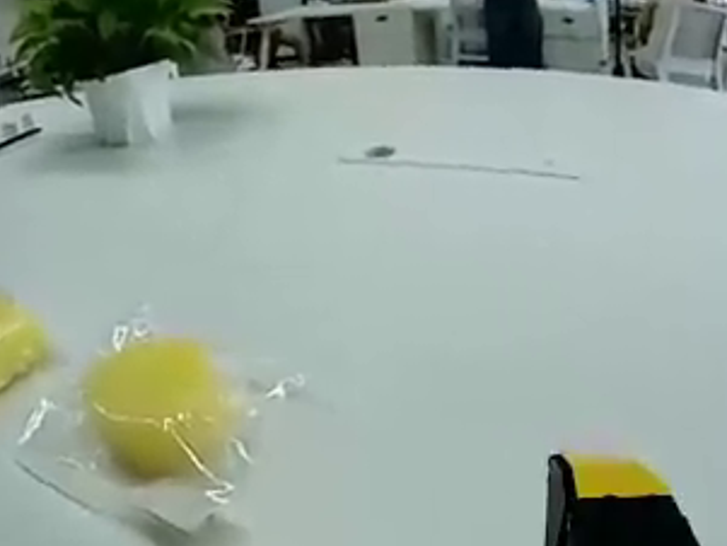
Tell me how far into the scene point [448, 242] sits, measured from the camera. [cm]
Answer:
44 cm.
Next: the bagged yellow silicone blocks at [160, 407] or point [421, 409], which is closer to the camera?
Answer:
The bagged yellow silicone blocks at [160, 407].
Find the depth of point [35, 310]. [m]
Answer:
0.38 m.
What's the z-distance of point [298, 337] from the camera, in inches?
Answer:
14 in.
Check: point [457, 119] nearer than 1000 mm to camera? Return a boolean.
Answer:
True
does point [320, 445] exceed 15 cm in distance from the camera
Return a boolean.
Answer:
True
